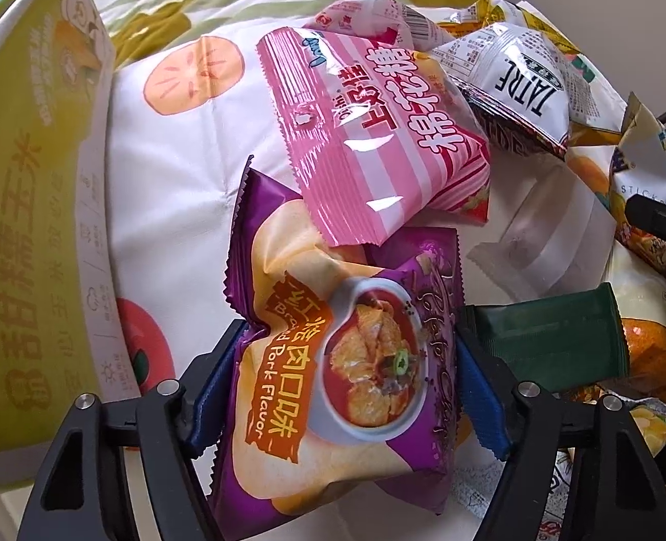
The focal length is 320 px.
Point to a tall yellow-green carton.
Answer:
(18, 239)

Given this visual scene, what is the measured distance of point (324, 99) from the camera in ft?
0.342

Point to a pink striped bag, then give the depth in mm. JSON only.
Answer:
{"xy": [376, 136], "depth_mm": 98}

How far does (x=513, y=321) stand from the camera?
12.7 cm

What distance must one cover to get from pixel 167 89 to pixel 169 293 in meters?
0.143

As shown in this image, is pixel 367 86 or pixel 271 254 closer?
pixel 271 254

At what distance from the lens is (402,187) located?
0.093 meters

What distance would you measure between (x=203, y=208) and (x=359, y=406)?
13.1cm

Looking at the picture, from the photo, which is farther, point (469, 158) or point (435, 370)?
point (469, 158)

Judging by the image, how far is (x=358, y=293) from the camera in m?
0.071

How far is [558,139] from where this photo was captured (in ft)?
0.321

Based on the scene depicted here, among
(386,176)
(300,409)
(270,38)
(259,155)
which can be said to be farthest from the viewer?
(259,155)

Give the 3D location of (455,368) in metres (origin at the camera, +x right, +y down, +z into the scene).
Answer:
(0.037, 0.031, 0.088)

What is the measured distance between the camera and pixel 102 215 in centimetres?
14.6

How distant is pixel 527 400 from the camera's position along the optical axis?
6.4 cm

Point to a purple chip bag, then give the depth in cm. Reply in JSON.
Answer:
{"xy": [350, 366], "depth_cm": 6.5}

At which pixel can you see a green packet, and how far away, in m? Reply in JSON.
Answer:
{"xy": [550, 341], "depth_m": 0.120}

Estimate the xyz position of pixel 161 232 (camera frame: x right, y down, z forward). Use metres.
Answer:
(-0.091, -0.019, 0.150)

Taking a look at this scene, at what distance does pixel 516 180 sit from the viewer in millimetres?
169

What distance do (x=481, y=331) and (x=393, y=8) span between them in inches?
7.22

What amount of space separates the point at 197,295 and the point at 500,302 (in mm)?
155

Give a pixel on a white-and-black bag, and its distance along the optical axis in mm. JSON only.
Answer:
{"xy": [519, 85], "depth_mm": 109}

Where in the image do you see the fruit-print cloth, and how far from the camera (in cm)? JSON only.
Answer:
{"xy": [171, 198], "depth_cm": 15.4}
